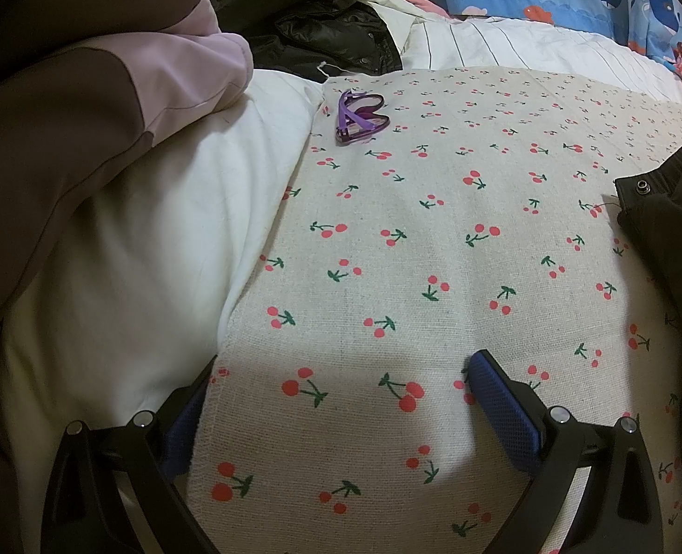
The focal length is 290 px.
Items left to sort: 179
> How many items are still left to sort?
179 items
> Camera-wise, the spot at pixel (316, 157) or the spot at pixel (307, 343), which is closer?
The spot at pixel (307, 343) is nearer the lens.
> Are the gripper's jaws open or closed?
Open
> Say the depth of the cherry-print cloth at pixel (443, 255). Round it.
12 centimeters, roughly.
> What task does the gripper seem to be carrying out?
It seems to be reaching over a fabric-covered surface, perhaps to pick up the small purple item lying there.
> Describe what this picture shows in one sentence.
A two-jawed gripper is held over a beige cloth printed with red cherries, with a small purple item lying on it and white bedding and dark garments around it.
